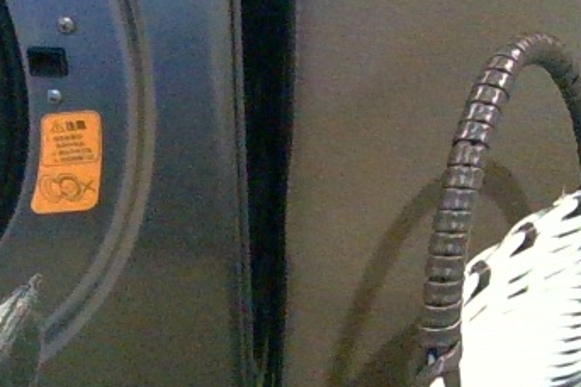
If the only one of the yellow sticker near (70,160) and the dark handle near (535,50) left unmoved is the one nearest the lens, is the yellow sticker near (70,160) left unmoved?
Options: no | yes
no
Which way do you tap the yellow sticker near (70,160), left or right in this view, to open the gap between it and the dark handle near (535,50)?
Options: right | left
left
If the yellow sticker near (70,160) should be pushed toward the dark handle near (535,50), do the fingers go on its left or right side in the camera image?
Options: right | left
left
If the items were numbered upward starting from the bottom of the picture, which of the yellow sticker near (70,160) or the dark handle near (535,50) gets the larger number?
Options: the dark handle | the yellow sticker
the dark handle
